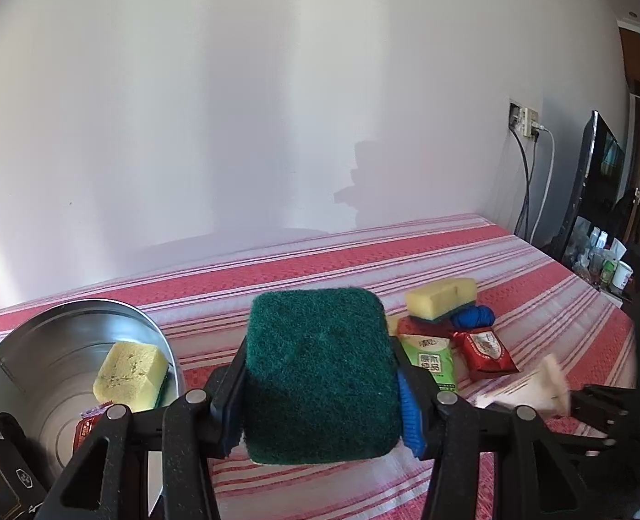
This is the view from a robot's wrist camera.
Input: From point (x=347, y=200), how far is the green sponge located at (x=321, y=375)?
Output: From point (x=347, y=200) to the green sponge located at (x=321, y=375) it is 15.4 inches.
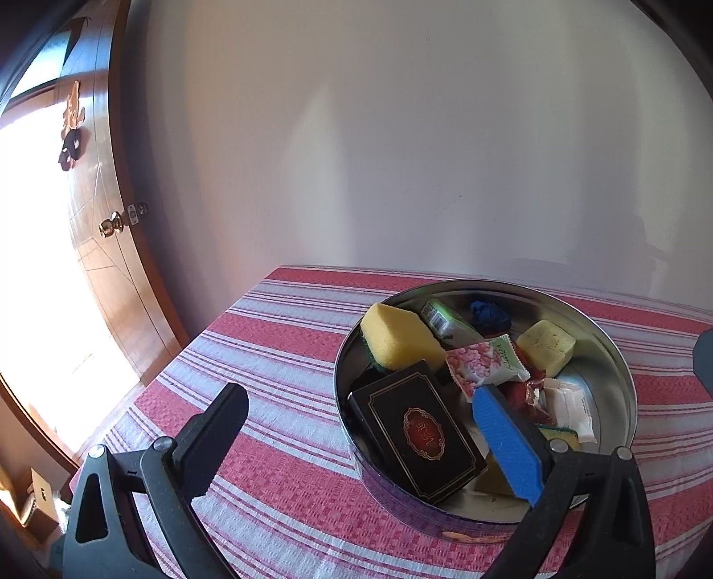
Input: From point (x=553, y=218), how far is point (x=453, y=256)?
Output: From point (x=553, y=218) to point (x=453, y=256) it is 7.4 inches.
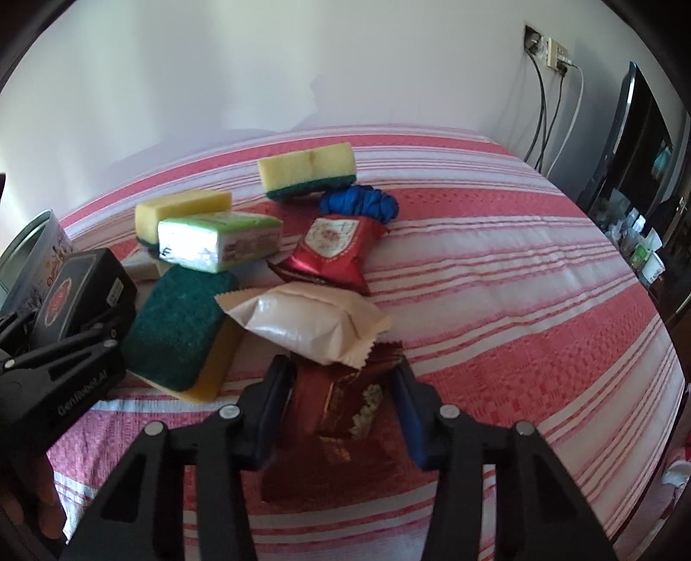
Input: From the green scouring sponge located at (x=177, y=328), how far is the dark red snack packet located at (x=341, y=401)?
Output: From the green scouring sponge located at (x=177, y=328) to the dark red snack packet located at (x=341, y=401) it is 3.1 inches.
